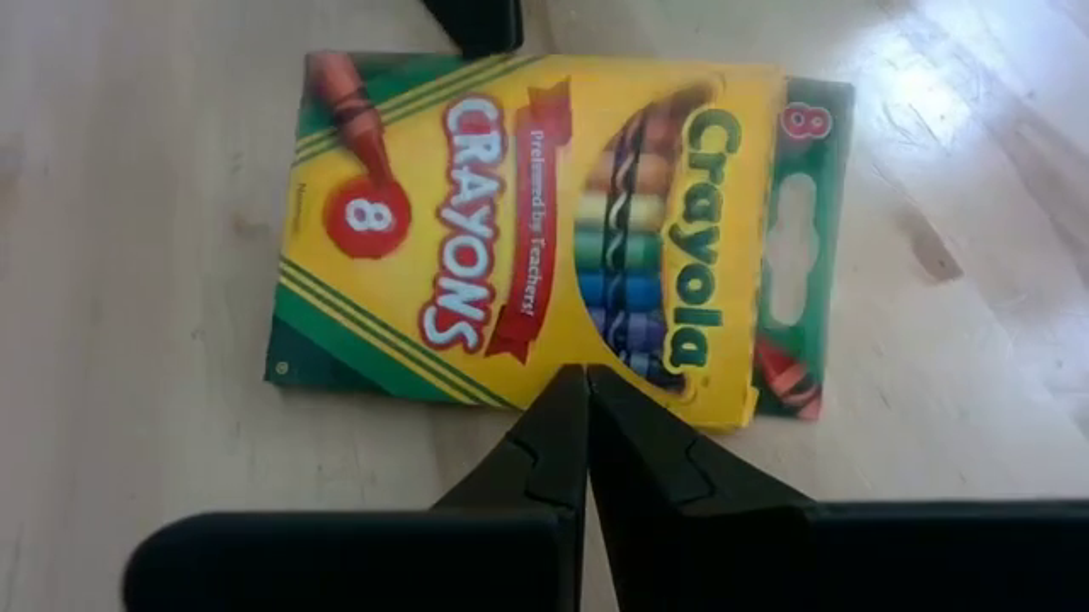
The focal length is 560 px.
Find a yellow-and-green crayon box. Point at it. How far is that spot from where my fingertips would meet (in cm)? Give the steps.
Where the fingertips would meet: at (594, 398), depth ≈ 10.9 cm
Yellow-and-green crayon box: at (528, 194), depth ≈ 10.8 cm
Ahead = object depth - fingertip depth = 10.8 - 10.9 = -0.1 cm
Right of the fingertips ≈ -1.3 cm
Down from the fingertips ≈ -4.0 cm
Total distance = √(ahead² + right² + down²) = √((-0.1)² + (-1.3)² + (-4.0)²) = 4.2 cm
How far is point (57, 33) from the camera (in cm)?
14.2
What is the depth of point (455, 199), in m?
0.109
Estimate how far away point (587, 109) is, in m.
0.110
